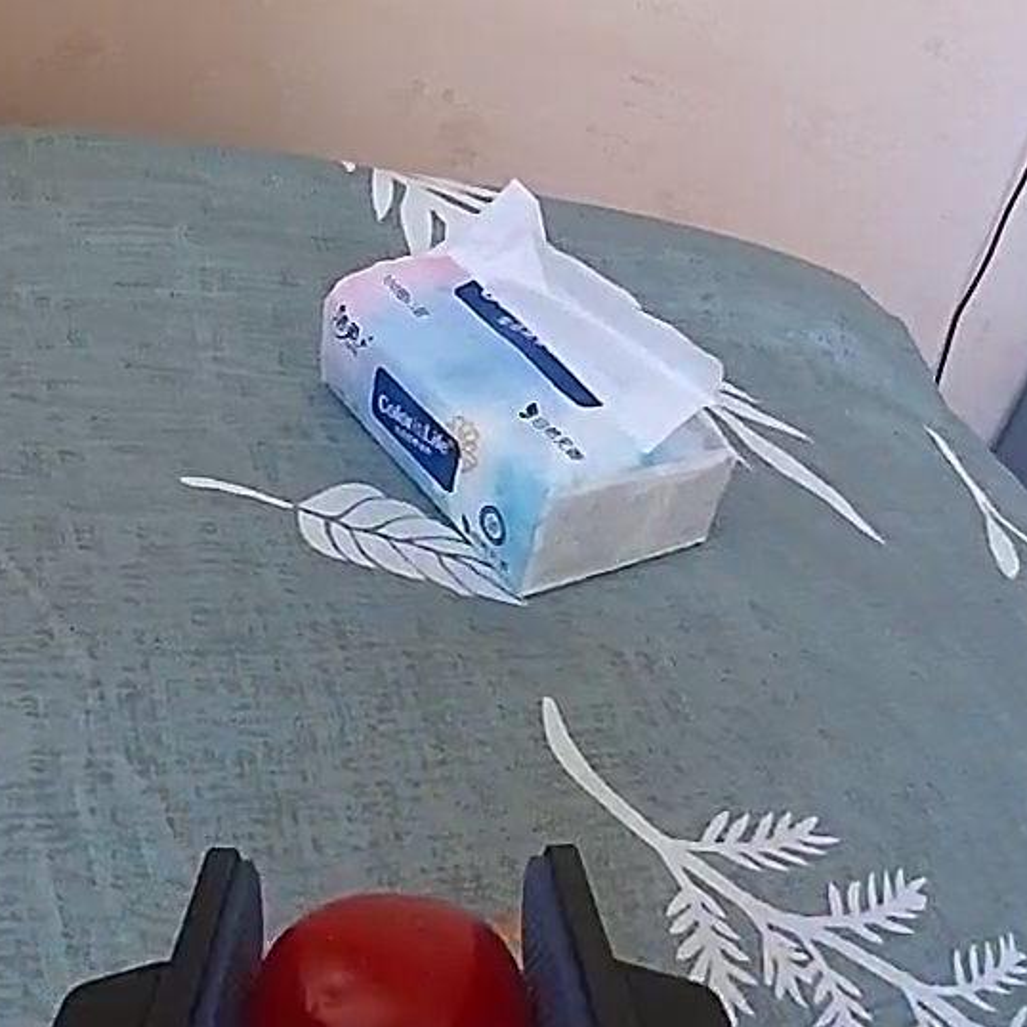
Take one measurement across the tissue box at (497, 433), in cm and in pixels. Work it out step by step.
Real size ≈ 14.4 cm
Edges: (323, 326), (680, 547)
Size in pixels = √((680 - 323)² + (547 - 326)²) = 420 px
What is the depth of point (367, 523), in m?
0.371
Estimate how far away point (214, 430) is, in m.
0.389
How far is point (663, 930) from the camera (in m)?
0.286
